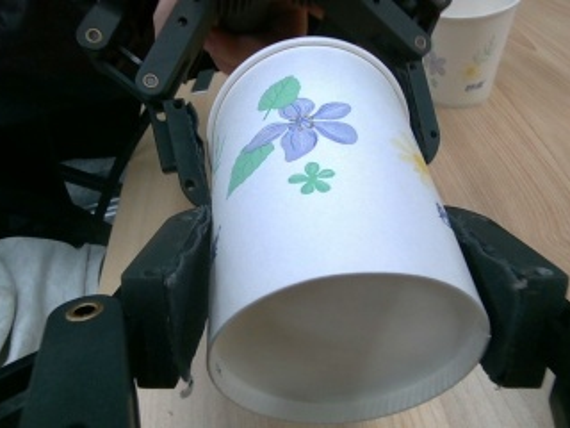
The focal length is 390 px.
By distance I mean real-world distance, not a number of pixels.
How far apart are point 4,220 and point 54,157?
0.330 feet

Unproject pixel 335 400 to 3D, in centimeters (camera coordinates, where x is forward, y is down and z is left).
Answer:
(8.3, 4.0, -1.1)

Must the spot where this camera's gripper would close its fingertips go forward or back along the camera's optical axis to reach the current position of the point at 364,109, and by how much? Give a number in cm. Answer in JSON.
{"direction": "back", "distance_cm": 2.4}

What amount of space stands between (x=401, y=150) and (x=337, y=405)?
0.06 metres

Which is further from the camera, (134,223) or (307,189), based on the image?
(134,223)

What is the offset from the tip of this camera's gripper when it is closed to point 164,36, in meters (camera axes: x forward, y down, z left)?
(0.026, -0.070, 0.054)

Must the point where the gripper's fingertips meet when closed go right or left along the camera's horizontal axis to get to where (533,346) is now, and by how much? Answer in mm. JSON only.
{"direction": "right", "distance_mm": 34}

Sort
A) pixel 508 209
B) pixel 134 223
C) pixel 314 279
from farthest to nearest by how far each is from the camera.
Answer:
pixel 134 223 > pixel 508 209 > pixel 314 279

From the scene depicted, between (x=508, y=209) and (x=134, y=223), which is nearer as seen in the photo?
(x=508, y=209)

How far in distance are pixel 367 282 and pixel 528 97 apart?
334 mm

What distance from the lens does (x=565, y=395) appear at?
0.06 meters

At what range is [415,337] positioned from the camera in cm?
7.3

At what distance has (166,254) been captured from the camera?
7.2 cm

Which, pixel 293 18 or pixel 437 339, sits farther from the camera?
pixel 293 18

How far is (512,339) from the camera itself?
6.8cm

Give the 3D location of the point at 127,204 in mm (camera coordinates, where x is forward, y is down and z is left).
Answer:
(336, -9, 136)

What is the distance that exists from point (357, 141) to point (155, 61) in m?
0.09

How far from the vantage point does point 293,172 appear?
76 mm

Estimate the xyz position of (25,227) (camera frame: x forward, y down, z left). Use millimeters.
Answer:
(353, 12, 235)

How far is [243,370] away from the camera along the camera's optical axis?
0.08 metres

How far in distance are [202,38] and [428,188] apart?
0.11m

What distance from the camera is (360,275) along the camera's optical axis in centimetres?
6.0

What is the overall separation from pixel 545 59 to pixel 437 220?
0.37 meters

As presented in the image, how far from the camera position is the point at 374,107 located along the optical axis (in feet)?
0.30

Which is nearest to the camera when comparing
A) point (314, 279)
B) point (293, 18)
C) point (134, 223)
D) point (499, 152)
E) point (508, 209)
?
point (314, 279)

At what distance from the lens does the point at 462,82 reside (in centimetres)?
30.6

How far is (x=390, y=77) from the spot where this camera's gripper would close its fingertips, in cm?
5.1
